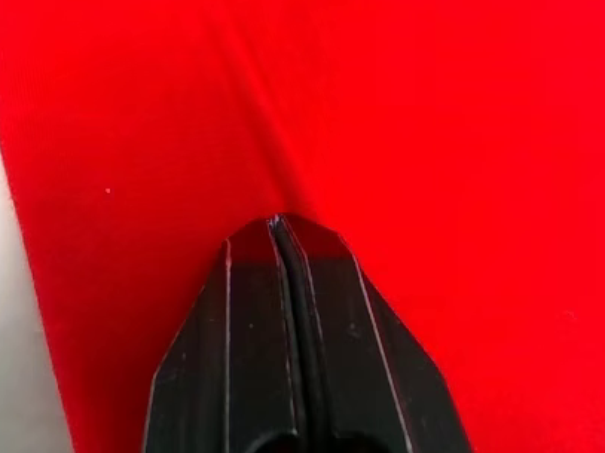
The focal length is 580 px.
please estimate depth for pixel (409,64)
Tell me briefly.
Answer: Roughly 11.5 cm.
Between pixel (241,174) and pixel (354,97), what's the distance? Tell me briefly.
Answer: Looks like 2.7 cm.
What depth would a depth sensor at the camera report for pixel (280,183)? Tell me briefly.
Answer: The depth is 10.3 cm.
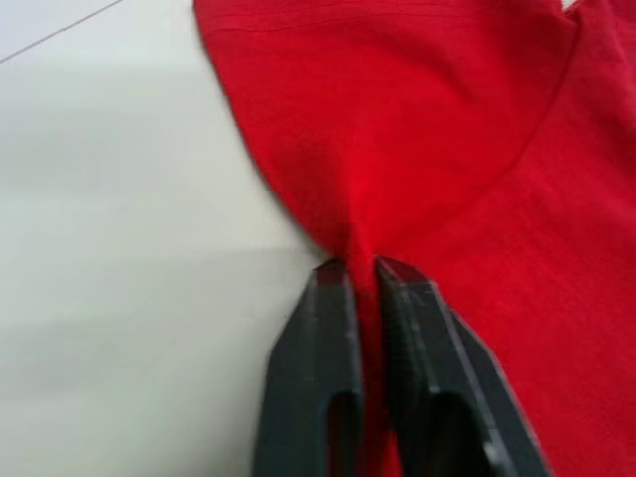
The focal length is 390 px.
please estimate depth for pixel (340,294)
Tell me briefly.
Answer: Roughly 7.1 cm.
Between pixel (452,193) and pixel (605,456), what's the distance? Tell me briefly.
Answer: Looks like 7.3 cm.
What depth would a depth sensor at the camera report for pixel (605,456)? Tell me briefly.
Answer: The depth is 8.9 cm.
